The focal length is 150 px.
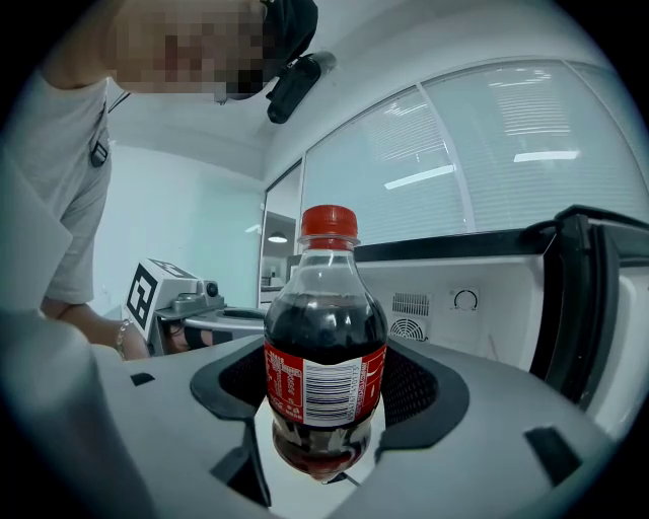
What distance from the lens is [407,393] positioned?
5.9cm

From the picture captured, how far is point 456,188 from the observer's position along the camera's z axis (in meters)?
0.466

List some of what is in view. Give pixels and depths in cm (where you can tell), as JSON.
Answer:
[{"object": "drink bottle", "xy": [326, 334], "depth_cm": 6.5}, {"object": "fridge", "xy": [488, 314]}, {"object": "shiny printed film label", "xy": [326, 383]}, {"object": "red plastic cap", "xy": [330, 221], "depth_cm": 8.2}]

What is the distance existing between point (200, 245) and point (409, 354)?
1.950 meters

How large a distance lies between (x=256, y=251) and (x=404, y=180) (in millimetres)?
1695

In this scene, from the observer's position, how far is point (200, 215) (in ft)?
4.601

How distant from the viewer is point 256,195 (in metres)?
1.808

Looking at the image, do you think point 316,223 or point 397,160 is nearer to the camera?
point 316,223

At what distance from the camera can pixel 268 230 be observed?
1.858 meters

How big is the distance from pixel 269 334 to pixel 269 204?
81.36 inches

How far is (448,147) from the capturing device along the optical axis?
472 millimetres

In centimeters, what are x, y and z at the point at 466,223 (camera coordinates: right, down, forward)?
(52.5, -13.6, 44.3)

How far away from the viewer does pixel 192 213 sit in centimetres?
134.7

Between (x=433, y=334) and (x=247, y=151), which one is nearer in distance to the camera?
(x=433, y=334)

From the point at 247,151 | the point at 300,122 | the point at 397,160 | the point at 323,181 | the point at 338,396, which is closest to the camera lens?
the point at 338,396

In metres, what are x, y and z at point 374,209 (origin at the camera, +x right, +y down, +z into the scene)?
(0.256, -0.265, 0.757)

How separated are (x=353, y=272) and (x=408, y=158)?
83.8cm

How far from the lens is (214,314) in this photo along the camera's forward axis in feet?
0.409
